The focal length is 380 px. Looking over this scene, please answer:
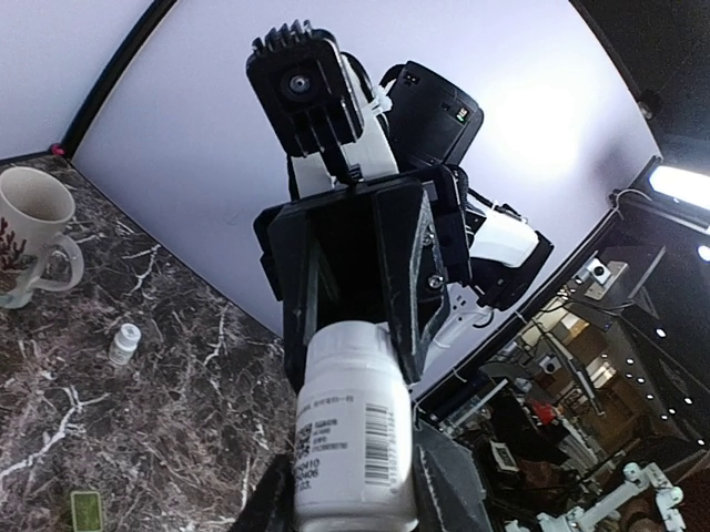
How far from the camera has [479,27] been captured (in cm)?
60.5

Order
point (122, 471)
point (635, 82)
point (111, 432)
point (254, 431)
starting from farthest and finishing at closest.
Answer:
point (635, 82) → point (254, 431) → point (111, 432) → point (122, 471)

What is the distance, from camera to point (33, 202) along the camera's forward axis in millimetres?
318

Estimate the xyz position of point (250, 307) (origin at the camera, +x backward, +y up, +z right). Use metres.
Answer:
(-0.803, -0.085, -0.205)

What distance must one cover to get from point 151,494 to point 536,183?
2.733 ft

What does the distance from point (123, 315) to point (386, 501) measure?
0.505 meters

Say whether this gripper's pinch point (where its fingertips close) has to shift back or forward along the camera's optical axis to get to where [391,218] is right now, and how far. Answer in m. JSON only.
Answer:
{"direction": "forward", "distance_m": 0.051}

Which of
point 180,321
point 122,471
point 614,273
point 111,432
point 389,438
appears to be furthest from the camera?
point 614,273

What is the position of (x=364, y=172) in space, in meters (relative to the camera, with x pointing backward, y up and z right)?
(-0.190, 0.049, 0.010)

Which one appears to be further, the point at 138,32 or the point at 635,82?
the point at 635,82

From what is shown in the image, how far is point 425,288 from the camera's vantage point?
0.164 metres

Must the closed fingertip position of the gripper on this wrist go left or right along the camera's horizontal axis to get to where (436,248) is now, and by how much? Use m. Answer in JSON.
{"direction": "right", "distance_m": 0.039}

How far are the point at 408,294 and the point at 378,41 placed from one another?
2.162ft

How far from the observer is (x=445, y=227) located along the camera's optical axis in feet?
0.611

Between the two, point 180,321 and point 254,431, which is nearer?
point 254,431

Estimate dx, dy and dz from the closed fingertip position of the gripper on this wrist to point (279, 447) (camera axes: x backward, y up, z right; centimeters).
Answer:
(-40.7, -20.3, -9.8)

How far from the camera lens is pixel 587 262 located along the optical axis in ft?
2.532

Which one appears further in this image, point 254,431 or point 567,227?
point 567,227

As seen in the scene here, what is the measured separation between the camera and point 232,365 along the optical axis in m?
0.568

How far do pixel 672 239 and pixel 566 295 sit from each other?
304mm

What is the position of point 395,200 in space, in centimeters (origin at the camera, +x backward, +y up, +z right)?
(-15.1, 2.7, 2.0)

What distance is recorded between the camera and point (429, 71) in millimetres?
212

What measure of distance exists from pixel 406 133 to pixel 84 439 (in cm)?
39.7

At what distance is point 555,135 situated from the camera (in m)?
0.682

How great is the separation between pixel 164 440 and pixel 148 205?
0.519m

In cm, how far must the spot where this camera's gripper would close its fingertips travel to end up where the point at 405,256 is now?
7.1

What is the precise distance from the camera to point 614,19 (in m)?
2.071
